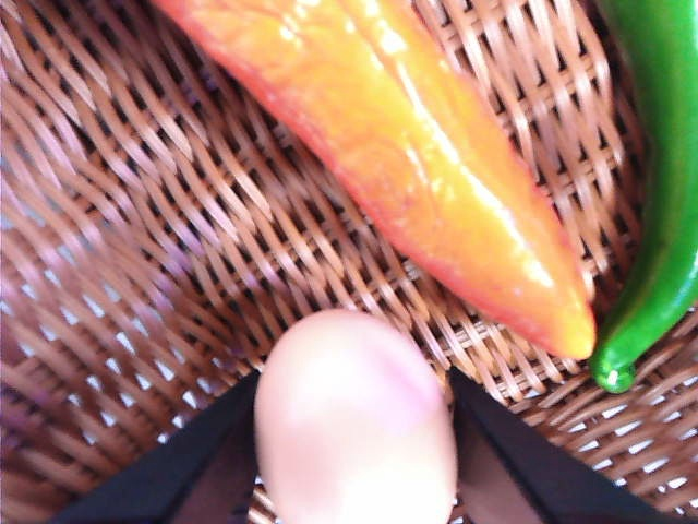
**In this image, is the spot at 331,368 over 46 mm away from the camera?**
Yep.

**How far into the scene is the egg located at 354,427, counting from the camera in mm?**
About 91 mm from the camera.

**ok so the spot at 389,277 and the orange pepper located at 414,164, which one is further away from the camera in this shot**
The spot at 389,277 is more distant.

**Would you say the spot at 142,467 is behind the spot at 279,237, depth-wise, from the camera's view?**
Nope.

**Looking at this photo, what's the depth of the spot at 368,144 in mm?**
Close to 88 mm.

**Camera distance of the spot at 33,84 in mm?**
109 mm.

**How far does the spot at 167,318 lie from the point of view of this shot in mm?**
The spot at 167,318 sits about 122 mm away.

**Length of the straight line joining the orange pepper located at 414,164 and the spot at 142,467 in mm?**
That's roughly 68 mm.

